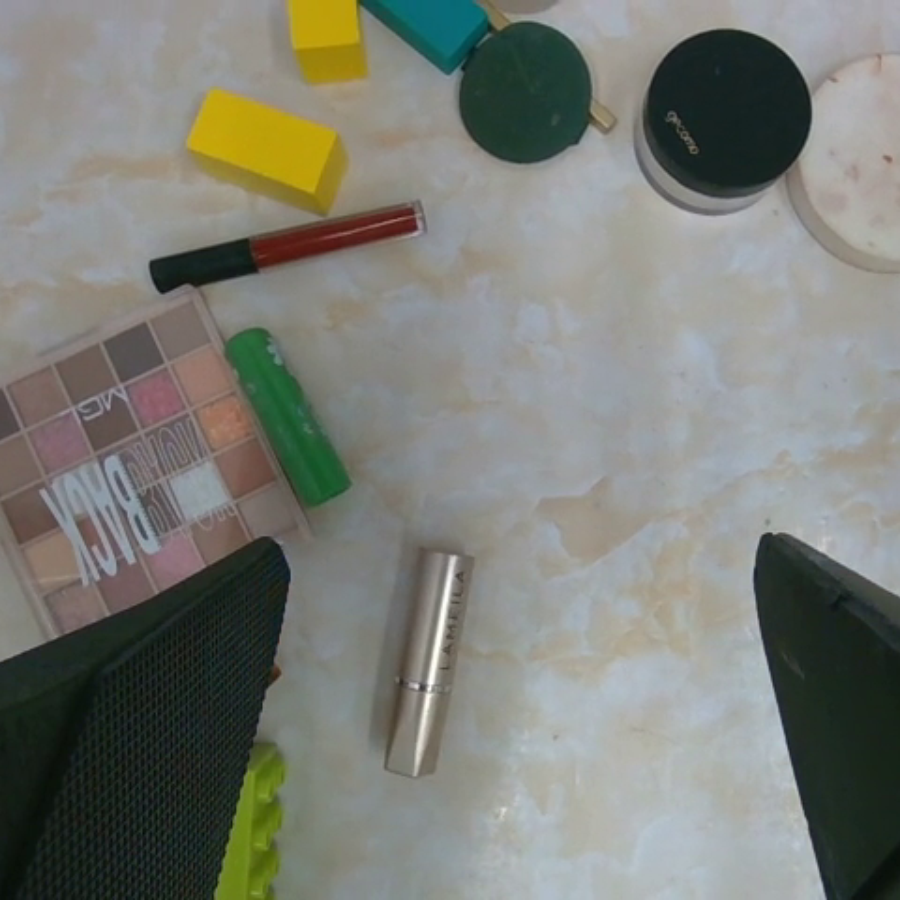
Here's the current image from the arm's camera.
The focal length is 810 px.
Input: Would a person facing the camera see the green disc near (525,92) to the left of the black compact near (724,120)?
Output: no
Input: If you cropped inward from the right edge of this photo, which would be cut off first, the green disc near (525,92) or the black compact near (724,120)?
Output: the black compact
